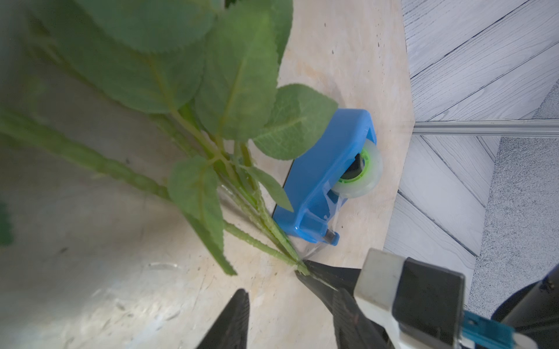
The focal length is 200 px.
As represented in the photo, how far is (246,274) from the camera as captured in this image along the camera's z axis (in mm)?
150

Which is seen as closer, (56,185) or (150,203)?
(56,185)

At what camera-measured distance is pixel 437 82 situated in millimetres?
479

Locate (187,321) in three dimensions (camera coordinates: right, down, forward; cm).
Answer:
(-5.8, 8.0, 11.8)

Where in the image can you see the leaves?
(235, 90)

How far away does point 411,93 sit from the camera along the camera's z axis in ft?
1.643

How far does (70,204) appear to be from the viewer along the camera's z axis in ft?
0.230

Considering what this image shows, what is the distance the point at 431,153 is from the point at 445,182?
0.089 metres

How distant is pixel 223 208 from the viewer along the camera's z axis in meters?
0.122

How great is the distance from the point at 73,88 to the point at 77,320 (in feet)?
0.275

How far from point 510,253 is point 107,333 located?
75.2 cm

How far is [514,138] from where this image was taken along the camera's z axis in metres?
0.510

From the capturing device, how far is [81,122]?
6.8 cm

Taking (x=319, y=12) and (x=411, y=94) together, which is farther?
(x=411, y=94)

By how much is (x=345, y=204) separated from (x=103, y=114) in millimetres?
277

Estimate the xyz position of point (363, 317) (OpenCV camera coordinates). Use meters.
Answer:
(0.028, 0.045, 0.068)

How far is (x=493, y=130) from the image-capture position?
1.717 feet

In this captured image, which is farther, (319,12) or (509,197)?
(509,197)
